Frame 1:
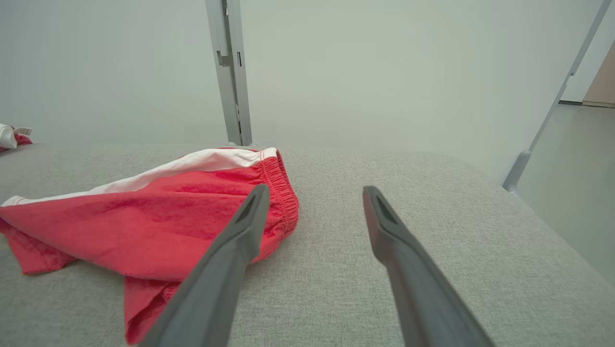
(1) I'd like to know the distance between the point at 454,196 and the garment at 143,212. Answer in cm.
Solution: 37.6 cm
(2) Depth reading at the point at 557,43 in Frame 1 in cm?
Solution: 63.0 cm
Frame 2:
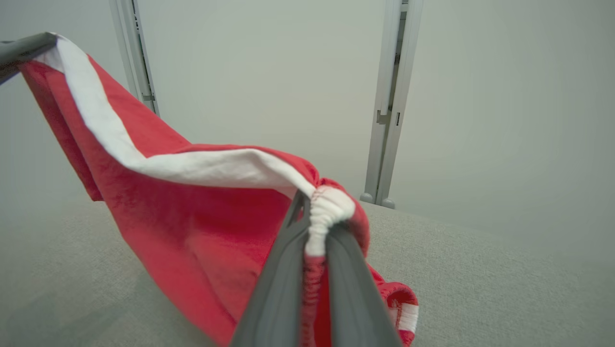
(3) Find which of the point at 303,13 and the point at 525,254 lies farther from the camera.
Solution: the point at 303,13
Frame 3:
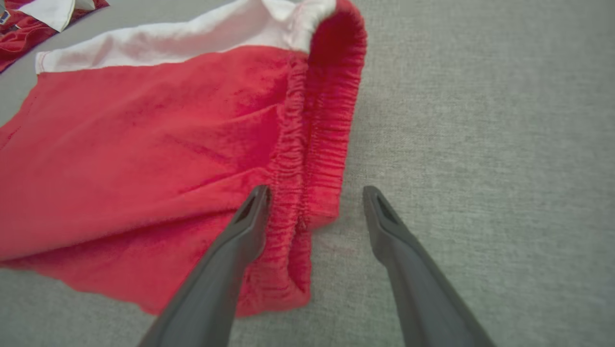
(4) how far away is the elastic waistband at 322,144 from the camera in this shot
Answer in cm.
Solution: 10.7 cm
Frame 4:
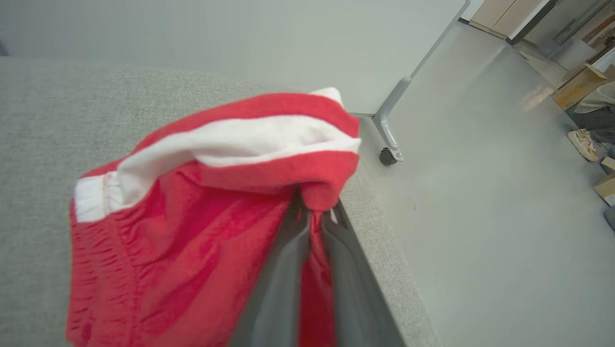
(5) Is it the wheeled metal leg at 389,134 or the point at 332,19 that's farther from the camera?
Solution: the wheeled metal leg at 389,134
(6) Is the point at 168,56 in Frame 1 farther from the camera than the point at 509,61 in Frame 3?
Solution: yes
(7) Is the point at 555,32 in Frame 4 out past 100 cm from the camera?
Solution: yes
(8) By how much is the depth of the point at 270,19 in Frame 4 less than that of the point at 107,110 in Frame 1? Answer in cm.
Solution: 20.5 cm
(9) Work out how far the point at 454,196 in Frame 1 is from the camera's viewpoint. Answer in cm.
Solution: 33.8 cm
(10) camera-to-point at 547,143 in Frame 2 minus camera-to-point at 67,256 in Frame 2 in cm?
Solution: 20.6 cm
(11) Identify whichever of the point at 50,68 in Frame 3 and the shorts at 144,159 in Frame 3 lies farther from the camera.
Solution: the point at 50,68 in Frame 3
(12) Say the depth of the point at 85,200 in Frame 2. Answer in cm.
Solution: 45.4 cm
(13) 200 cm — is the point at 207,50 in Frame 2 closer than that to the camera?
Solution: yes
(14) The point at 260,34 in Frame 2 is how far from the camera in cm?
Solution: 74.0 cm
